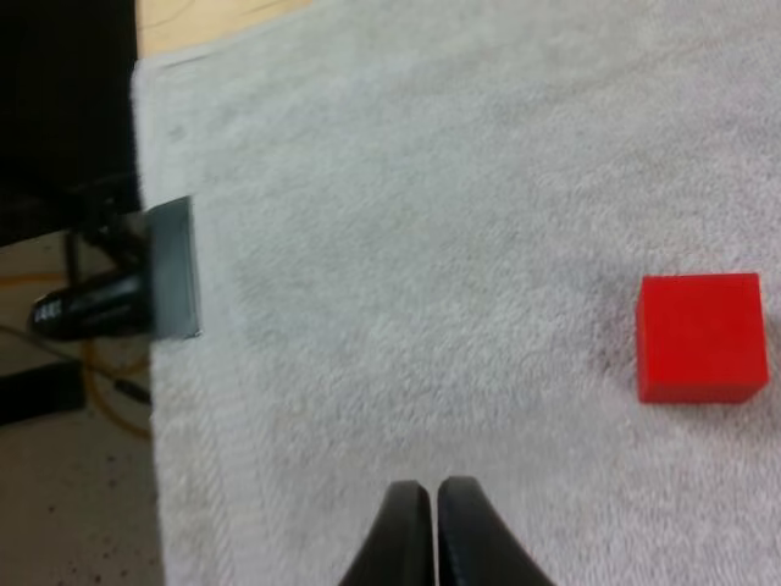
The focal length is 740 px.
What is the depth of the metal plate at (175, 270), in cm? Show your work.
Real size ≈ 6.8 cm
Edge pixels: (167, 201), (177, 338)
Size in pixels = √((177 - 167)² + (338 - 201)²) = 137 px
Depth = focal length × real size / size in pixels = 740 × 6.8 / 137 = 36.7 cm
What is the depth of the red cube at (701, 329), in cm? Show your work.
Real size ≈ 4.7 cm
Edge pixels: (700, 275), (703, 403)
Size in pixels = √((703 - 700)² + (403 - 275)²) = 128 px
Depth = focal length × real size / size in pixels = 740 × 4.7 / 128 = 27.2 cm
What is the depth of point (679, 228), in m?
0.297
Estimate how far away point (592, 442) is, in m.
0.282
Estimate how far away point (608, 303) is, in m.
0.295
